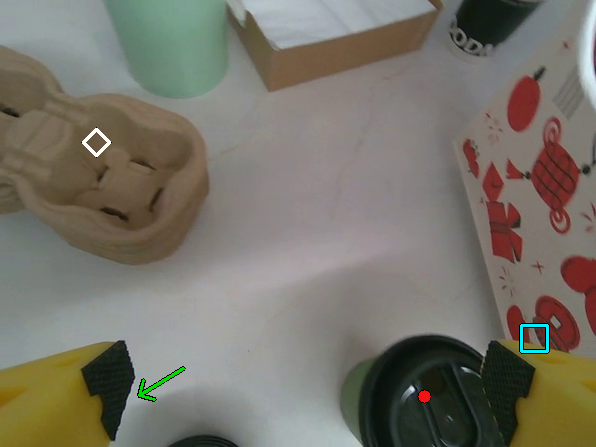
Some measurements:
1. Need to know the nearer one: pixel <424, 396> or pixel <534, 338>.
Pixel <424, 396> is nearer.
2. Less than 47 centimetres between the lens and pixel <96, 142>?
yes
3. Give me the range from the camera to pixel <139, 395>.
That's 27.7 centimetres.
